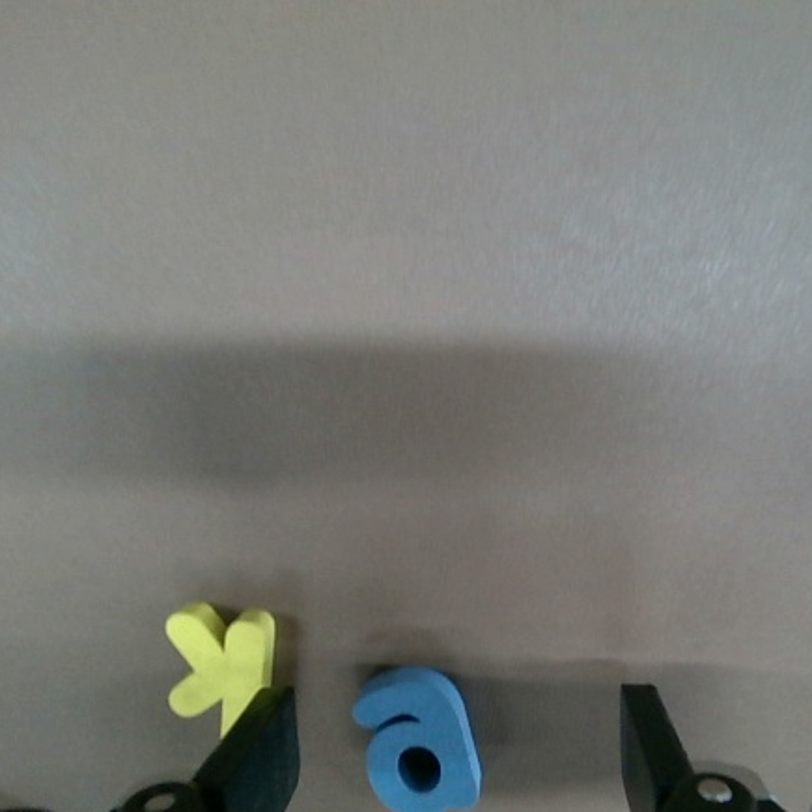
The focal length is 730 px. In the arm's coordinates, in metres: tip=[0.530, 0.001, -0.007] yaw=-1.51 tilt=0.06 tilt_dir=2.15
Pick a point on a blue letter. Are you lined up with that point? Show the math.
Blue letter: at (417, 738)
Spot straight below the gripper: (456, 714)
Offset right in the picture ≈ -0.008 m
Offset up in the picture ≈ -0.004 m
Picture right, in the arm's axes = (cos(yaw), sin(yaw)) = (cos(-1.51), sin(-1.51)) = (0.061, -0.998)
Picture up, in the arm's axes = (-sin(yaw), cos(yaw)) = (0.998, 0.061)
Move = offset right * picture right + offset up * picture up = -0.008 * (0.061, -0.998) + (-0.004) * (0.998, 0.061) = (-0.004, 0.008) m
Goal = tip + move = (0.530, 0.001) + (-0.004, 0.008) = (0.526, 0.009) m
Length of the move = sqrt((-0.004)^2 + 0.008^2) = 0.009 m
Lined up (within 0.02 m)? 0.009 < 0.02, so yes
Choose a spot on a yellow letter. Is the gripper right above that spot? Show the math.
Yellow letter: at (226, 665)
Spot straight below the gripper: (456, 714)
Offset right in the picture ≈ -0.049 m
Offset up in the picture ≈ 0.014 m
Picture right, in the arm's axes = (cos(yaw), sin(yaw)) = (cos(-1.51), sin(-1.51)) = (0.061, -0.998)
Picture up, in the arm's axes = (-sin(yaw), cos(yaw)) = (0.998, 0.061)
Move = offset right * picture right + offset up * picture up = -0.049 * (0.061, -0.998) + 0.014 * (0.998, 0.061) = (0.011, 0.050) m
Goal = tip + move = (0.530, 0.001) + (0.011, 0.050) = (0.541, 0.051) m
Length of the move = sqrt(0.011^2 + 0.050^2) = 0.051 m
Lined up (within 0.02 m)? 0.051 >= 0.02, so no
